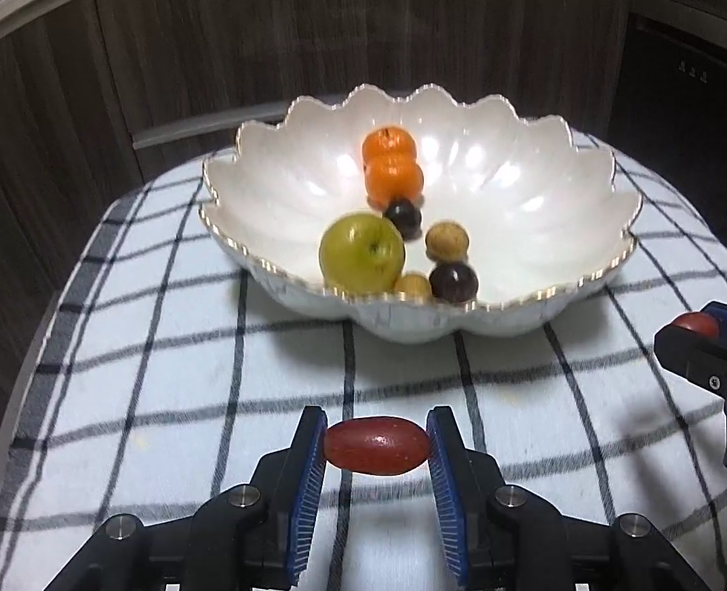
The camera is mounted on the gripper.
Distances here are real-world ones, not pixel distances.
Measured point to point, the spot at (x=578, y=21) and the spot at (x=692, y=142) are 32.0 cm apart.
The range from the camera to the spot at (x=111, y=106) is 62.0 cm.
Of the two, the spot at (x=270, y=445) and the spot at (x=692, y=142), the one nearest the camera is the spot at (x=270, y=445).
